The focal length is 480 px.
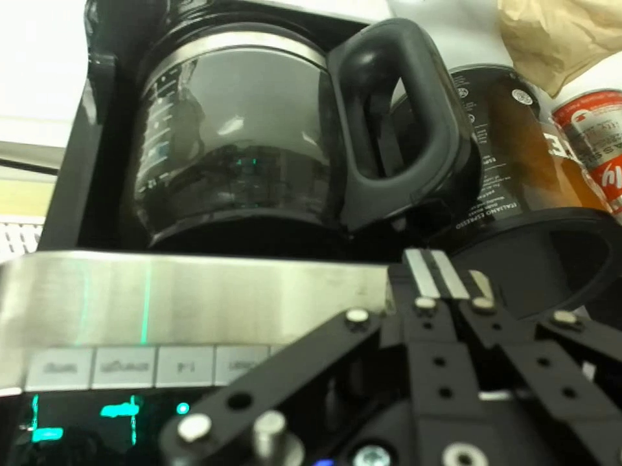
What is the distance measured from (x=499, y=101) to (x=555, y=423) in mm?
303

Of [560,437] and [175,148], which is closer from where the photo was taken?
[560,437]

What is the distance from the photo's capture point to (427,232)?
0.22 m

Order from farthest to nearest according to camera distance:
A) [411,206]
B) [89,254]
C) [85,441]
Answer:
[411,206] > [89,254] > [85,441]

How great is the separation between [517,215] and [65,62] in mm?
448

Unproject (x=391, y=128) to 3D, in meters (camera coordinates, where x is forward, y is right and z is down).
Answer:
(0.316, 0.054, -0.070)

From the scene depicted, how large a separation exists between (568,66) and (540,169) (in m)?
0.08

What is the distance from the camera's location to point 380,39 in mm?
268

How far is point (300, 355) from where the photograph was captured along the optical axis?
0.345 feet

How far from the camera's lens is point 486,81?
352 mm

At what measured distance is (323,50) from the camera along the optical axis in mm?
296

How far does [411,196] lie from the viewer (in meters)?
0.20

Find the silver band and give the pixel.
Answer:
[214,298]

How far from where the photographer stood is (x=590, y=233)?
0.32 meters

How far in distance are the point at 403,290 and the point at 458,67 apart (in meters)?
0.28

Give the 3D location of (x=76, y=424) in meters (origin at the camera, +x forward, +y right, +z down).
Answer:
(0.129, -0.062, 0.051)

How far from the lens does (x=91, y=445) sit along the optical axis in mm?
130

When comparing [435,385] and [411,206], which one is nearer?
[435,385]
